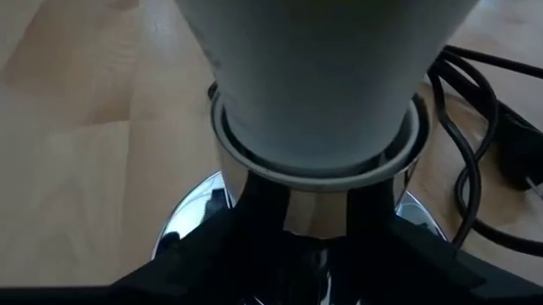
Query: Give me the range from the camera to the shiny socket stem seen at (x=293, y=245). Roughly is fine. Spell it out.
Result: eight centimetres
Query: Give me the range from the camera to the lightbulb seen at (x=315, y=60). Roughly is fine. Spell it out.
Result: five centimetres
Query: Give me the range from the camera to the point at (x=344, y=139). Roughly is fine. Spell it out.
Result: seven centimetres
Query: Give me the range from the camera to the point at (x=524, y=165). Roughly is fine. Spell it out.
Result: sixteen centimetres
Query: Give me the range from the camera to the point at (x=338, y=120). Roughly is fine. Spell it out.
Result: six centimetres
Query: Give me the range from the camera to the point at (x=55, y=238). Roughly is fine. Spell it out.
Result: fourteen centimetres
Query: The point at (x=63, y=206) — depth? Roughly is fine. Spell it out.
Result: sixteen centimetres
